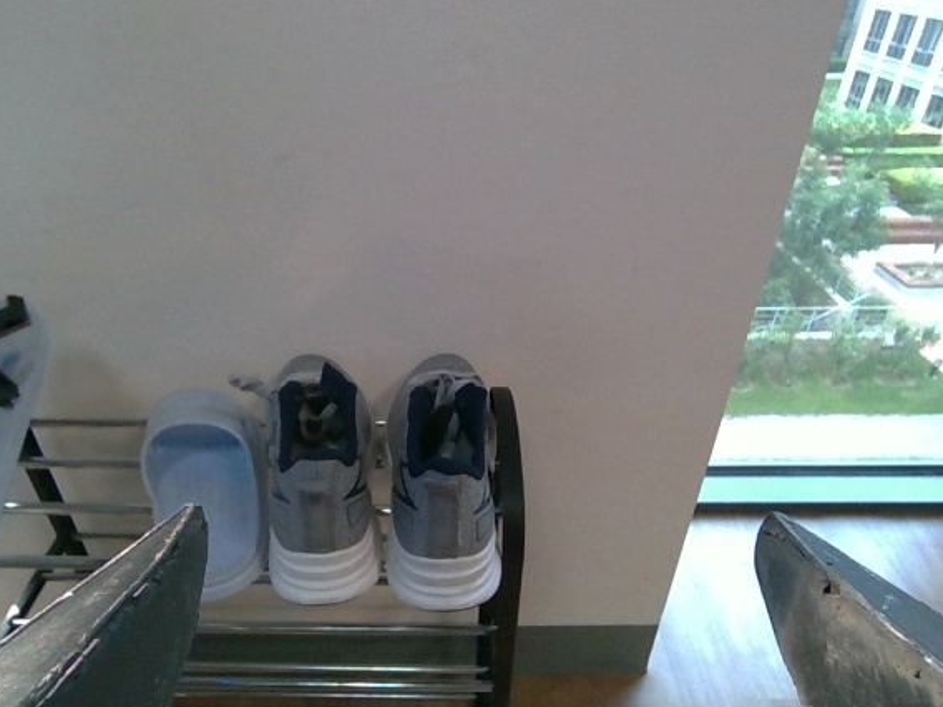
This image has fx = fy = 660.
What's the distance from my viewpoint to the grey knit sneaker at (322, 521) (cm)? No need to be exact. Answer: Estimated at 51 centimeters.
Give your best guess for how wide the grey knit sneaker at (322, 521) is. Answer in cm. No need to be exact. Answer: Around 7 centimeters across.
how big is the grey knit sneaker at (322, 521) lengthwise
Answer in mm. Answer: I'd guess 196 millimeters.
